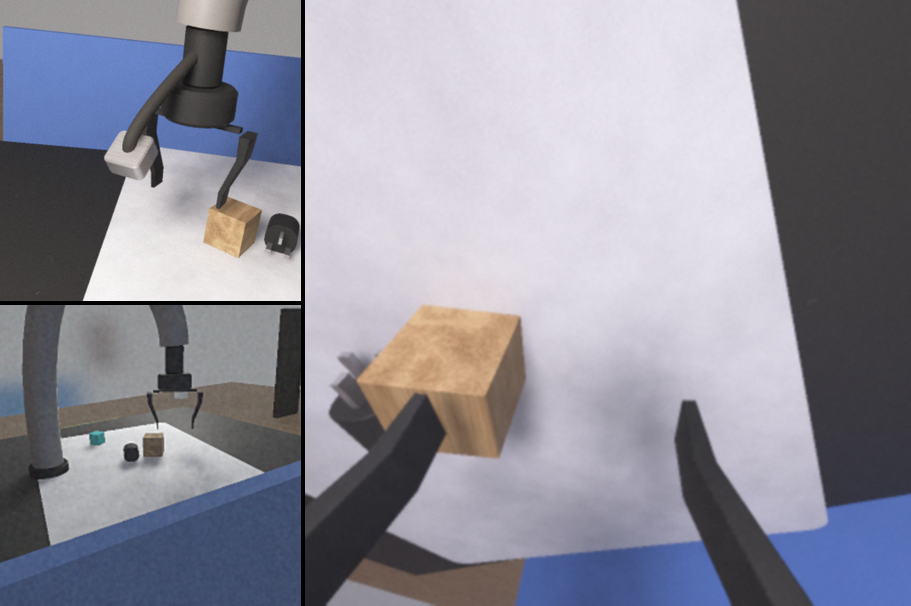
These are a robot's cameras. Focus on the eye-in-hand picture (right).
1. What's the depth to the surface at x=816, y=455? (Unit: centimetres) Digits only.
22.2
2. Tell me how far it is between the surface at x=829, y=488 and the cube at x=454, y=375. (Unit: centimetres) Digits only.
28.8
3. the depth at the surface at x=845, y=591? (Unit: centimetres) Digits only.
37.8
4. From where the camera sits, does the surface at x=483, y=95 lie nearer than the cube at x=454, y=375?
Yes.
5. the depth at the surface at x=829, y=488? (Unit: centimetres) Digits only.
24.9
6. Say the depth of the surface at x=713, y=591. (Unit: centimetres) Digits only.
44.7
